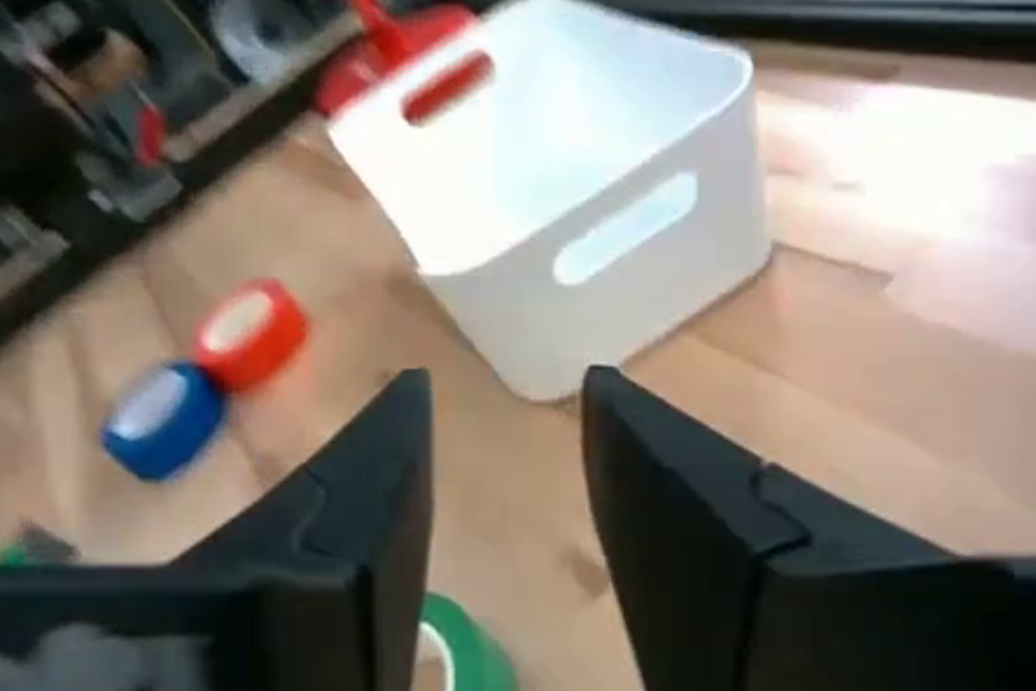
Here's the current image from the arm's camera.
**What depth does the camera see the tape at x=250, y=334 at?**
39.4 cm

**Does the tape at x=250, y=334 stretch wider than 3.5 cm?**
Yes

